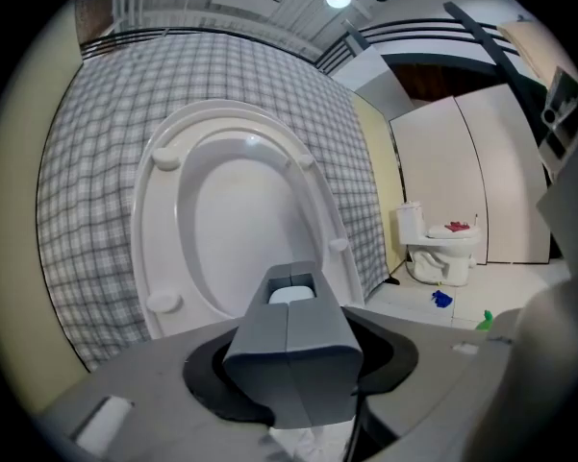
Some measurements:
Question: If I'm looking through this camera, how far away is the spot at (417,167) in inches? A rough figure will do. Number only.
Answer: 46

Question: Can you tell me whether the raised lid @ (231,225) or the spot at (425,270) is closer to the camera?
Answer: raised lid @ (231,225)

Question: Which sits in front relative to the camera, the spot at (415,231) or the spot at (326,162)?
Answer: spot at (326,162)

Question: I need to know which is nearer the camera, the spot at (240,142) or the spot at (402,137).
Answer: spot at (240,142)

Question: distance camera the spot at (199,126)
Answer in inches. A rough figure will do. Number only.
Answer: 8

